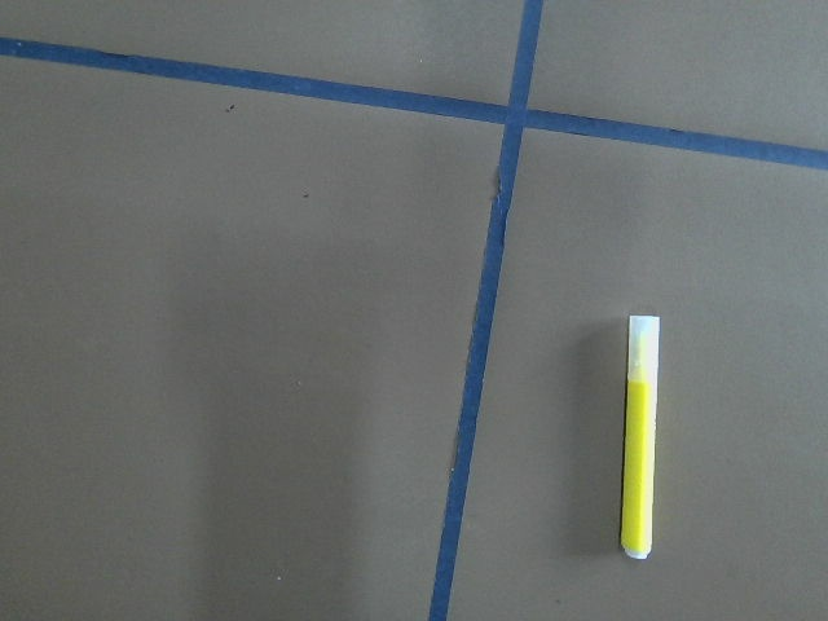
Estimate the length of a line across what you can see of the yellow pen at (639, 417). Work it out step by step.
Physical span ≈ 13.5 cm
Edge pixels: (635, 558), (643, 316)
Span in pixels = sqrt((643 - 635)^2 + (558 - 316)^2) = 242 px
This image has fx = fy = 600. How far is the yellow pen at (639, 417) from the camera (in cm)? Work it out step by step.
Depth = focal length * physical span / span in pixels = 600 * 13.5 / 242 = 33.5 cm
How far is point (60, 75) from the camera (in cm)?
34.1
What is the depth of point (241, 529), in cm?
34.5
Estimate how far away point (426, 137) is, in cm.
33.6
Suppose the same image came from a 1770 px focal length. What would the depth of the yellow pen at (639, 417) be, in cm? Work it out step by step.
Depth = focal length * physical span / span in pixels = 1770 * 13.5 / 242 = 98.7 cm
